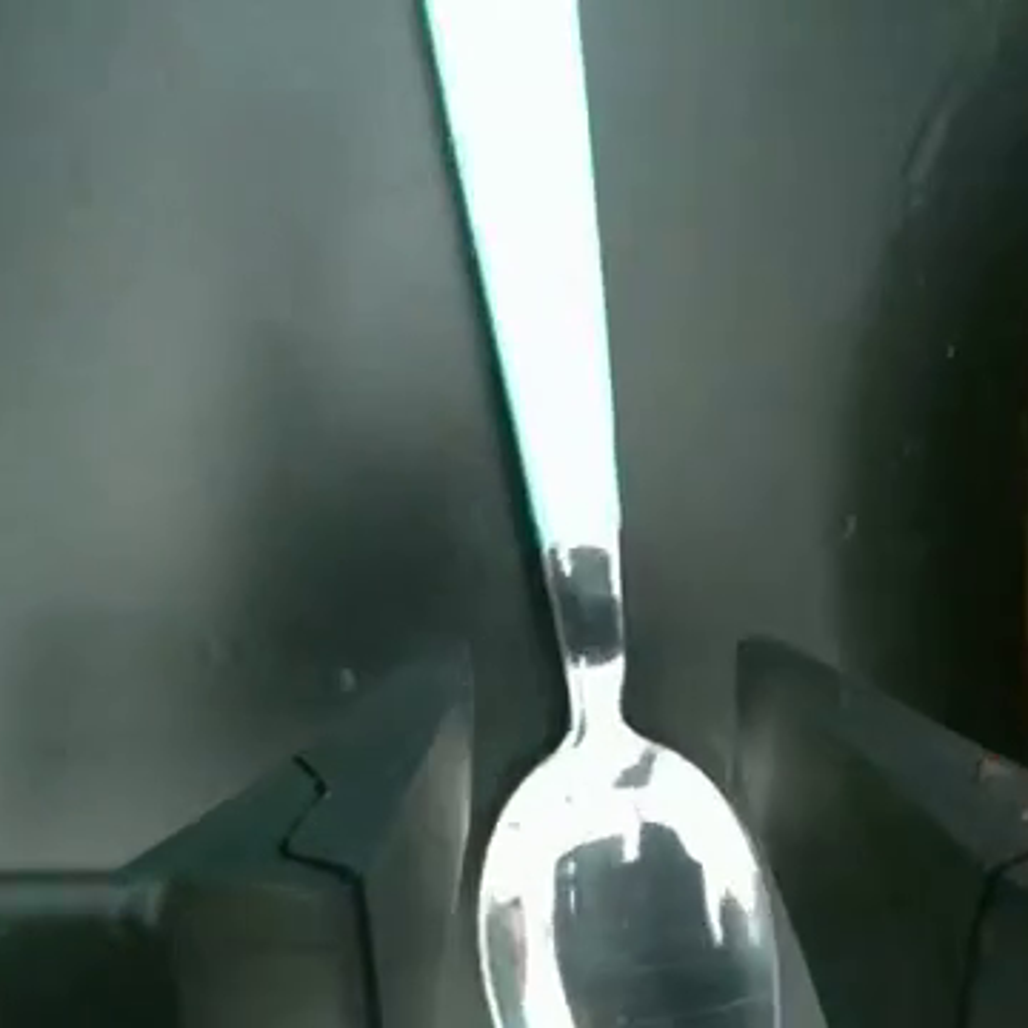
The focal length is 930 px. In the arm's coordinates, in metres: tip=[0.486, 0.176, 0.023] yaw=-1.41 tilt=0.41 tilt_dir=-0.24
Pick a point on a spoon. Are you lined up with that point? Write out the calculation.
Spoon: at (623, 915)
Going straight down, the gripper lands at: (607, 681)
Offset right in the picture ≈ 0.003 m
Offset up in the picture ≈ -0.029 m
Picture right, in the arm's axes = (cos(yaw), sin(yaw)) = (cos(-1.41), sin(-1.41)) = (0.160, -0.987)
Picture up, in the arm's axes = (-sin(yaw), cos(yaw)) = (0.987, 0.160)
Move = offset right × picture right + offset up × picture up = 0.003 × (0.160, -0.987) + (-0.029) × (0.987, 0.160) = (-0.028, -0.008) m
Target = tip + move = (0.486, 0.176) + (-0.028, -0.008) = (0.458, 0.168) m
Distance to move = √((-0.028)² + (-0.008)²) = 0.029 m
Lined up (within 0.02 m)? 0.029 ≥ 0.02, so no
